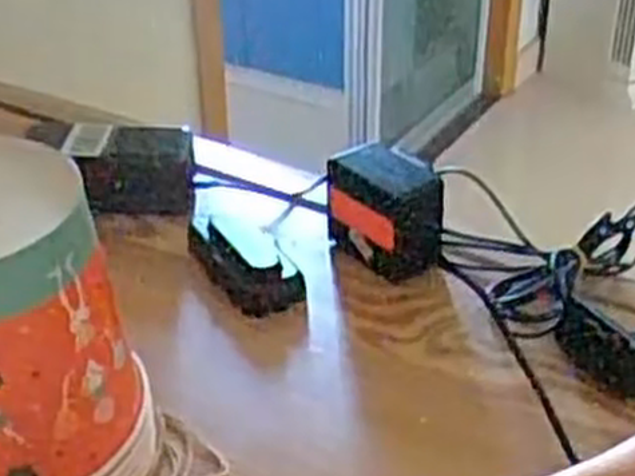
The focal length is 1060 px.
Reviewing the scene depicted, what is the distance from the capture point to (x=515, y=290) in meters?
0.712

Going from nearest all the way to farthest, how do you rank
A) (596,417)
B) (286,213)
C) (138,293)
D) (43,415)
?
1. (43,415)
2. (596,417)
3. (138,293)
4. (286,213)

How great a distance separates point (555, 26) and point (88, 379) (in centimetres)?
223.2

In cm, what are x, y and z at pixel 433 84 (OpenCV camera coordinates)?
(27.2, -35.5, 249.8)

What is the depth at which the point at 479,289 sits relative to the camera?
71.6cm

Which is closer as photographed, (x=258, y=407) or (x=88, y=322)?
(x=88, y=322)

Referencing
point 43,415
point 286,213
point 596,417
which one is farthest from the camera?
point 286,213

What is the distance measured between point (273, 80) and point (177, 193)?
176.6cm

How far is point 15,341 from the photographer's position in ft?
1.579

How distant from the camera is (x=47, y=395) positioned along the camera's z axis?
49.9 cm

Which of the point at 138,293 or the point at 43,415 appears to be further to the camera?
the point at 138,293

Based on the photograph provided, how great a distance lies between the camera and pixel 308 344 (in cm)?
68.3

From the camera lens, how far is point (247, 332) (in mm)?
694

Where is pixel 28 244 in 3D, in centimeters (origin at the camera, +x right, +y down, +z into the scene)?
(-12.6, 0.3, 47.9)

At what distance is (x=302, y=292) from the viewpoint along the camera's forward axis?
28.32 inches

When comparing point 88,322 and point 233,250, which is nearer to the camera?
point 88,322

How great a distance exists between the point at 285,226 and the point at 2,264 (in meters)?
0.346

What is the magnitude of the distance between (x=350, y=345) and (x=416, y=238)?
8.9 centimetres

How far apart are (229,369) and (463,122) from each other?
6.693ft

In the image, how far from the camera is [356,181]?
73.1 cm

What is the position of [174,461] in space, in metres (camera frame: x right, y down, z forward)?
(-0.080, 0.125, 0.592)

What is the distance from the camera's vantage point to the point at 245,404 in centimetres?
62.9

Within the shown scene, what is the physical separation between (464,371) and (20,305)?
0.294 meters
